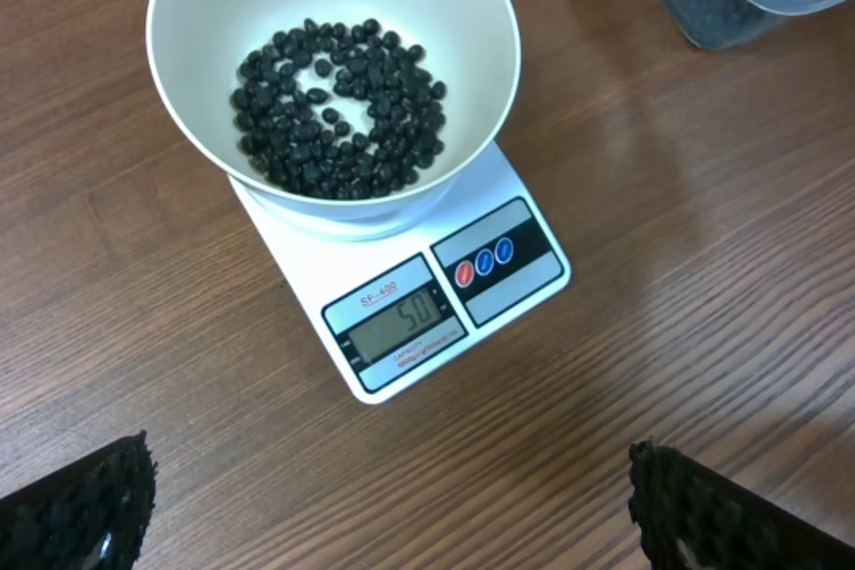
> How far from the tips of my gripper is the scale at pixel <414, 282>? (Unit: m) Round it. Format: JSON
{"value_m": 0.20}
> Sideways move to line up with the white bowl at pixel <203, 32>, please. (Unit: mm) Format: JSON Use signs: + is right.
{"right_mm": -100}
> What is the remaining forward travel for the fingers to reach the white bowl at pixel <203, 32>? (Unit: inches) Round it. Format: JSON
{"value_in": 8}
